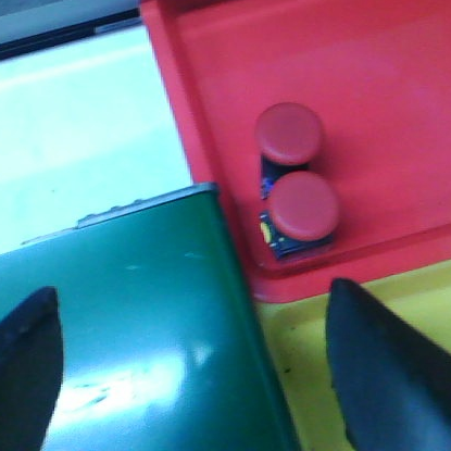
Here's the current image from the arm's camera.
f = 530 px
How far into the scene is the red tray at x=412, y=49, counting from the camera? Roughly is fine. 39 cm.
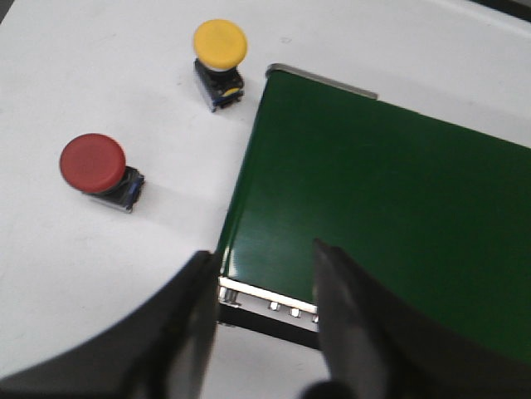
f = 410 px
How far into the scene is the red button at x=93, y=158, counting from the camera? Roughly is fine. 25 cm.
